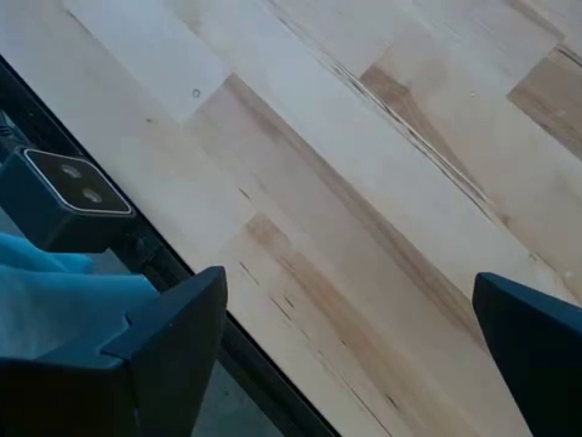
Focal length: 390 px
* **more remote of the spot at pixel (189,393) and the spot at pixel (331,86):** the spot at pixel (331,86)
* **depth difference (the spot at pixel (107,100) farther than the spot at pixel (511,141)):** 5.4 centimetres
* **closer: the spot at pixel (535,370) or the spot at pixel (551,142):** the spot at pixel (535,370)
* **lens-to-spot at pixel (182,250) distance:** 22.8 centimetres
* **estimated 3D distance, the spot at pixel (182,250) to the spot at pixel (551,142):** 20.4 centimetres
